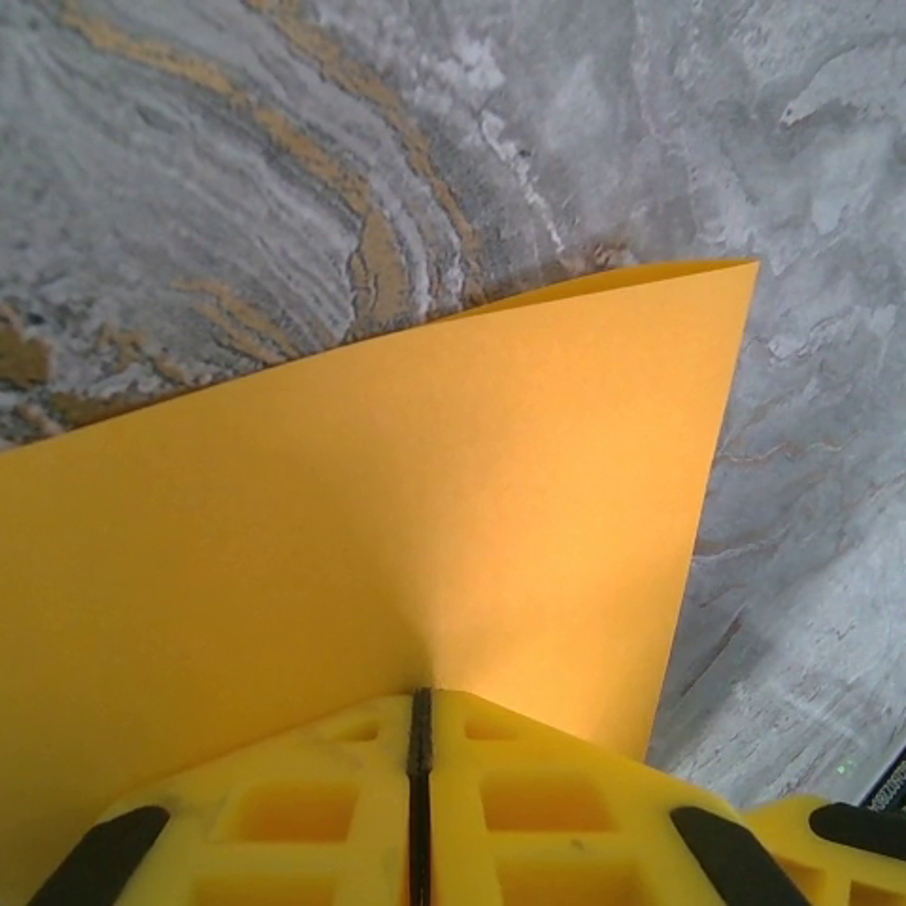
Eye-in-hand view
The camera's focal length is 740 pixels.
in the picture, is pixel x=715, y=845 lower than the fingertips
yes
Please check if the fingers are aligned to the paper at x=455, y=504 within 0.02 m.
no
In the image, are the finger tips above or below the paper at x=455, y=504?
below
